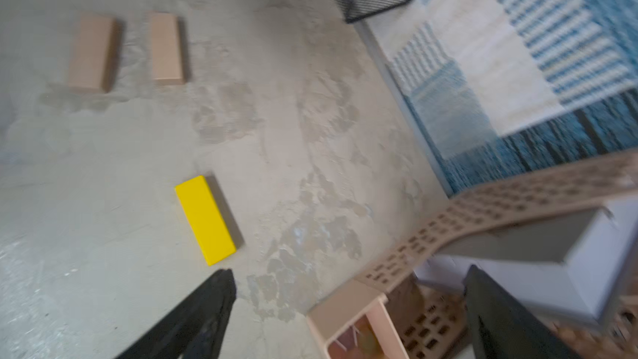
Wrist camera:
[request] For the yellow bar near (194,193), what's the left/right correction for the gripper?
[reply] Relative to the jaws, the side-to-side position of the yellow bar near (194,193) is 177 millimetres to the left.
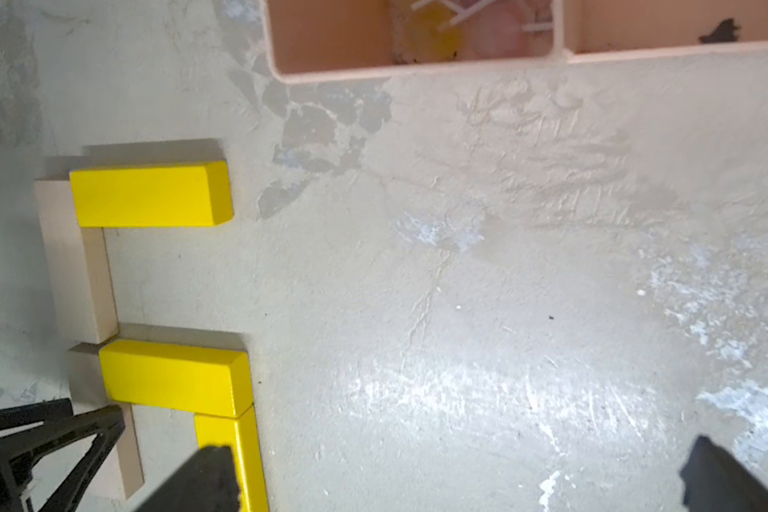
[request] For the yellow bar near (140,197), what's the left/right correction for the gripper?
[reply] Relative to the jaws, the side-to-side position of the yellow bar near (140,197) is 170 millimetres to the left.
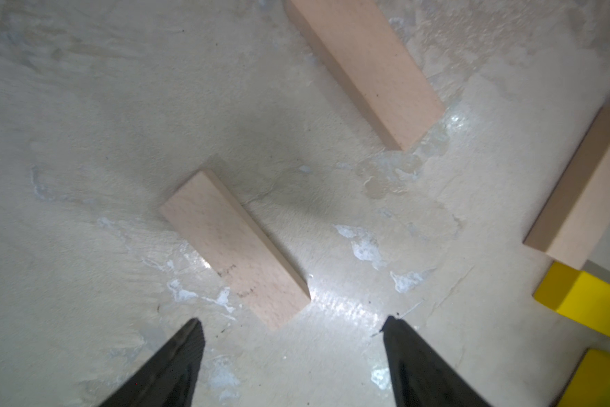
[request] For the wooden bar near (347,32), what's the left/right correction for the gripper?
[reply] Relative to the jaws, the side-to-side position of the wooden bar near (347,32) is 21 millimetres to the right.
